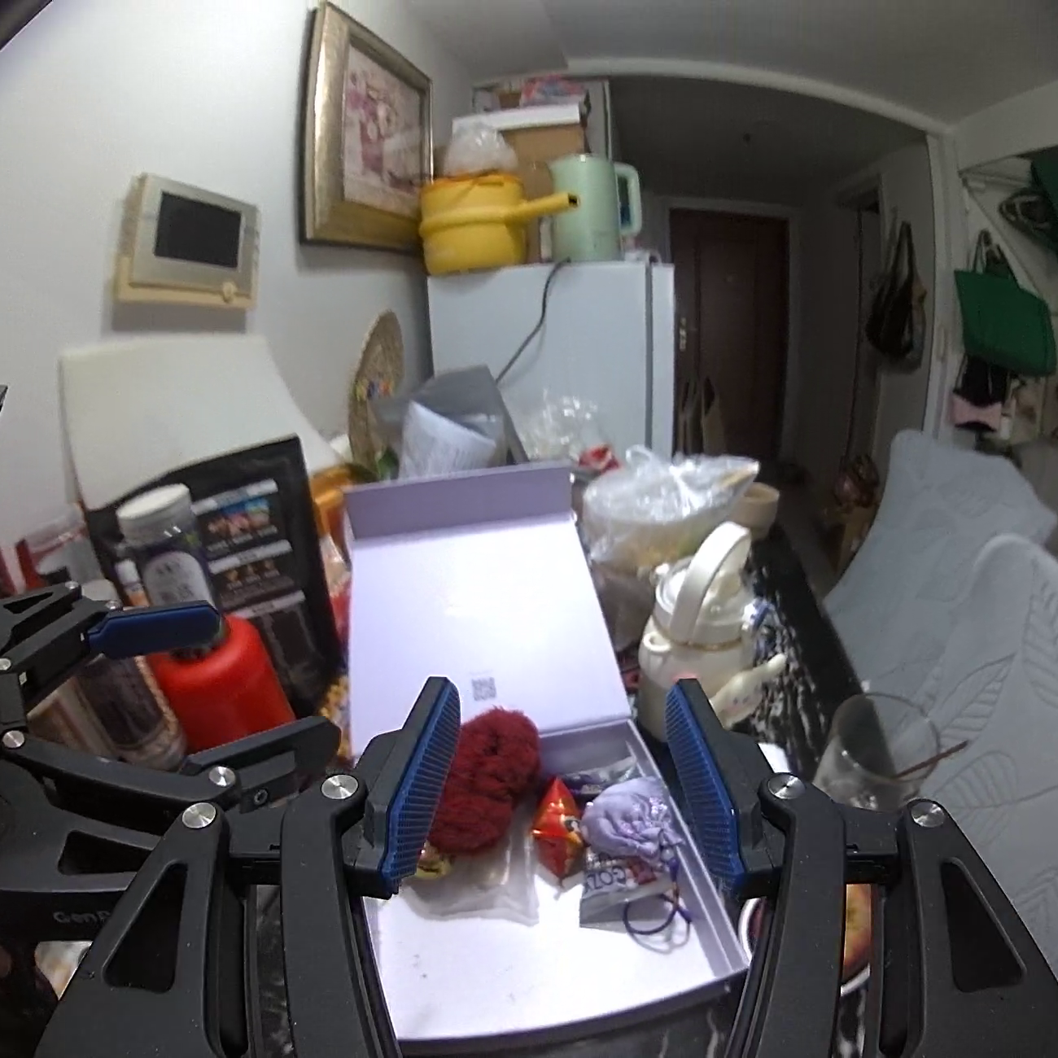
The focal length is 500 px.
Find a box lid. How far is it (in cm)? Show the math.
Location: (471, 578)
Opposite edges: (350, 622), (594, 591)
Apparent span = √((594 - 350)² + (622 - 591)²) = 246 px
Physical span ≈ 22.0 cm
Depth = focal length · physical span / apparent span = 500 · 22.0 / 246 = 44.7 cm
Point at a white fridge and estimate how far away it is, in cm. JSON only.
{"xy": [602, 347], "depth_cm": 93.0}
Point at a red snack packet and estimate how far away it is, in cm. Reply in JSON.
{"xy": [557, 824], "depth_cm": 30.4}
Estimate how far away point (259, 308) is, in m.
0.551
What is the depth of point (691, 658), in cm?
36.3
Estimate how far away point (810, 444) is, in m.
3.172
